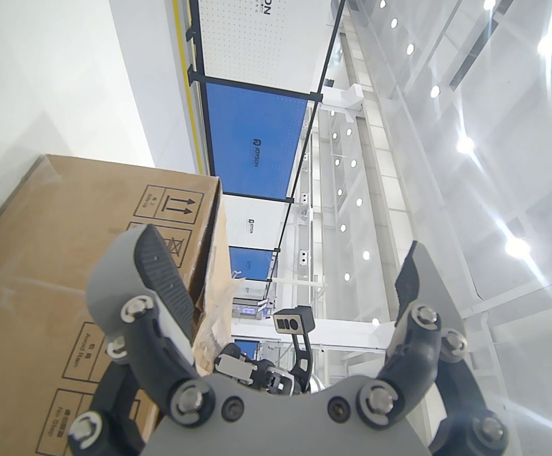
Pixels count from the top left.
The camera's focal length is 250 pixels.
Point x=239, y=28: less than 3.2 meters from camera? Yes
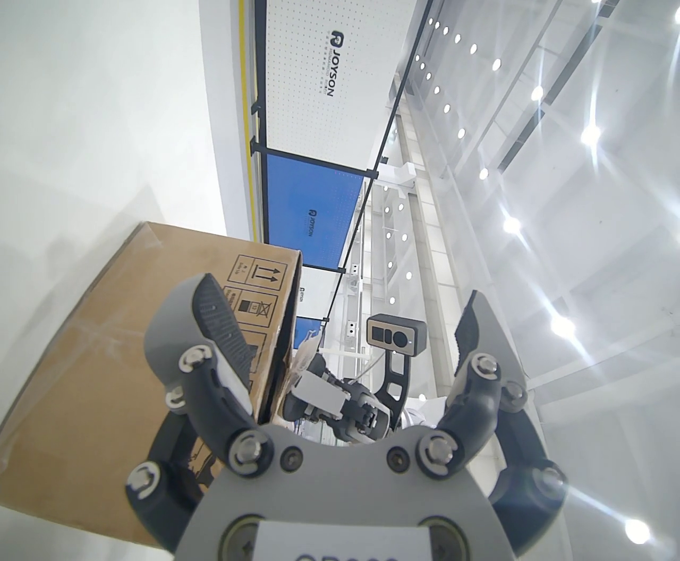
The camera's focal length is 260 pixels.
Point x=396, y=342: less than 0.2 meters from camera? No
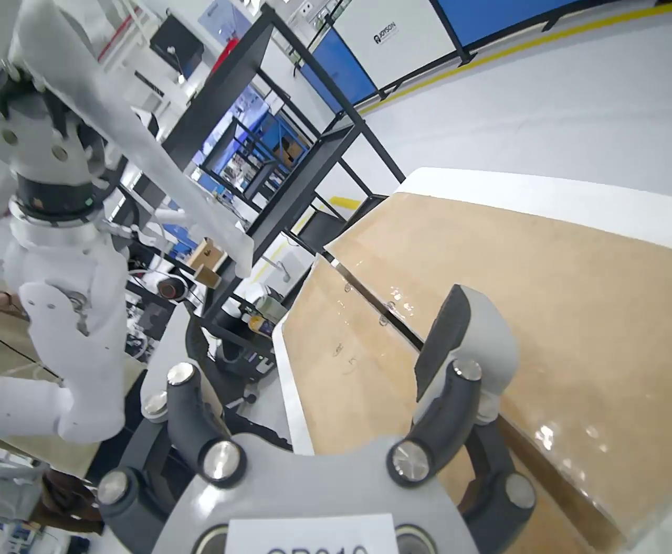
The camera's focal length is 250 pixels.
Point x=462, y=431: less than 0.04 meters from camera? No
